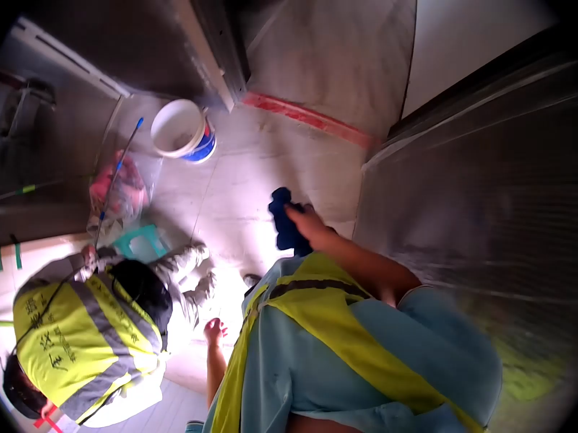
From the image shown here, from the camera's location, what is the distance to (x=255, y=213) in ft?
4.227

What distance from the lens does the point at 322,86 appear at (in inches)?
49.22

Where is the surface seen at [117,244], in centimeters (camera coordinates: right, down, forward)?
(-85.3, 13.2, 85.3)

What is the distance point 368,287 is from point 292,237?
20.9cm

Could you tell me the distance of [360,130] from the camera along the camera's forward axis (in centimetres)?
126.6

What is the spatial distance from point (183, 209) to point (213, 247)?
0.305 m

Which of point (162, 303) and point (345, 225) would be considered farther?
point (345, 225)

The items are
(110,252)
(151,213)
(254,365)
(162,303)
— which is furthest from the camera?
(151,213)

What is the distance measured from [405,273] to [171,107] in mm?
1186

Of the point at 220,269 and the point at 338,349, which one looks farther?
the point at 220,269

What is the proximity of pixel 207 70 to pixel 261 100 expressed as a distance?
51.3 centimetres

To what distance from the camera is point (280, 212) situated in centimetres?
49.9

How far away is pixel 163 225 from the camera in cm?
127.9

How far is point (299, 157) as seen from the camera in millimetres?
1292

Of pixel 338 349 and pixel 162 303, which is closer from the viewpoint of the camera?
pixel 338 349

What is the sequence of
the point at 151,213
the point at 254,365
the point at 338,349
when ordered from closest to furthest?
1. the point at 338,349
2. the point at 254,365
3. the point at 151,213

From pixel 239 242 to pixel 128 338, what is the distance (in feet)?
3.128

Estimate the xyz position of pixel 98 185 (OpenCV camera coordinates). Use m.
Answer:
(-1.175, -0.197, 0.976)

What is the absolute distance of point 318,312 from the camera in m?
0.284

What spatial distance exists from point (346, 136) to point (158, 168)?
120.1 cm

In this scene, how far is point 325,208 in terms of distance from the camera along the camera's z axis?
133.8 centimetres

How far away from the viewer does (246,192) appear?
1283mm

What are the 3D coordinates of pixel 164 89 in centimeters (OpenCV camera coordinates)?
(-83.0, -85.2, 112.9)
